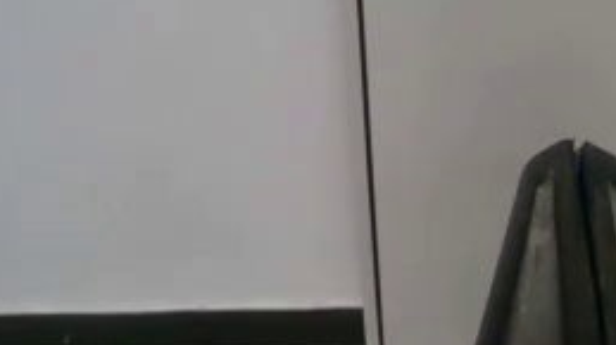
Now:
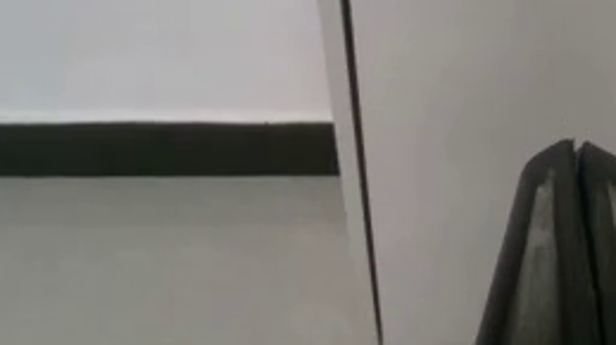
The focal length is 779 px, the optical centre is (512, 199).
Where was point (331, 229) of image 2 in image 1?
out of view
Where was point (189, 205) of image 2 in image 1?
out of view
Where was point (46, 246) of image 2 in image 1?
out of view
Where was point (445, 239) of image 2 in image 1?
out of view
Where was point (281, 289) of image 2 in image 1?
out of view
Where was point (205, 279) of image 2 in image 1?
out of view
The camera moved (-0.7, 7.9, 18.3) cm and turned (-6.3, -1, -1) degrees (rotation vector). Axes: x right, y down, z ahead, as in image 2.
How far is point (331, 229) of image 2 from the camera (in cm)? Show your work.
Match in image 1: out of view, so can't triangulate
Estimated depth ~ 62.8 cm
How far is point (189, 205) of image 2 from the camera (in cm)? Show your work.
Match in image 1: out of view, so can't triangulate
Estimated depth ~ 62.8 cm
